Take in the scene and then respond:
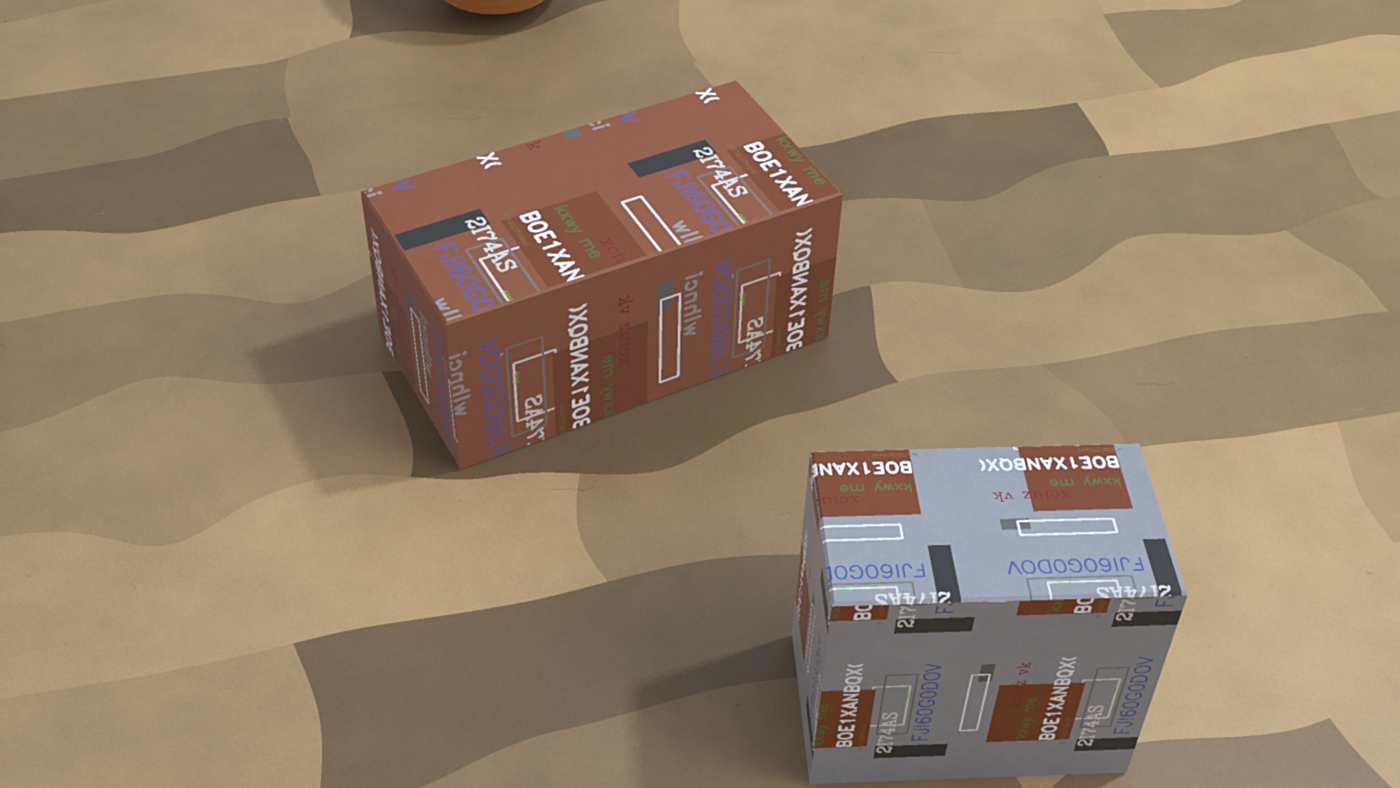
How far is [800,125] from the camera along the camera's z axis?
0.709 m

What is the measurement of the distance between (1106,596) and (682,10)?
15.83 inches

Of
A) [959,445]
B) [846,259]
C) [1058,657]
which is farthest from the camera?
[846,259]

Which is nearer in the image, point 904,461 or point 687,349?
point 904,461

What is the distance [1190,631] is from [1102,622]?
0.098 metres

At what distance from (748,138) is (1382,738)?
0.269 m

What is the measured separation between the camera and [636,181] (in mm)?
578

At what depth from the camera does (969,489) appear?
46.5cm

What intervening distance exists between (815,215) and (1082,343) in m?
0.114

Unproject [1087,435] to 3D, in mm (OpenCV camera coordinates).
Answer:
(128, 14, 591)

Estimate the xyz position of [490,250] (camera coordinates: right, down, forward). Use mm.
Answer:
(-65, -44, 552)

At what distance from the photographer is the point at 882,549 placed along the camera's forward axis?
450 mm

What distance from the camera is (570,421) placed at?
58.4 cm

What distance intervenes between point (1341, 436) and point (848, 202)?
196 mm

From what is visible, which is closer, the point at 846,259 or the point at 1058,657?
the point at 1058,657

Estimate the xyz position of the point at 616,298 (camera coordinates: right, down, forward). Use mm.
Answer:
(-26, -30, 557)

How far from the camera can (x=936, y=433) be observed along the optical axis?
23.24 inches

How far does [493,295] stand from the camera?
0.537 metres

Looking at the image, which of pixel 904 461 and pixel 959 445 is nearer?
pixel 904 461

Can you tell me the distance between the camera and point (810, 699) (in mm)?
486

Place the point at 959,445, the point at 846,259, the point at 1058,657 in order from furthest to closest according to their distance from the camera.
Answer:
the point at 846,259 → the point at 959,445 → the point at 1058,657

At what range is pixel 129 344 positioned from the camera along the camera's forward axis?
611 mm

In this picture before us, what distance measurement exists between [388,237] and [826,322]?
0.505 ft
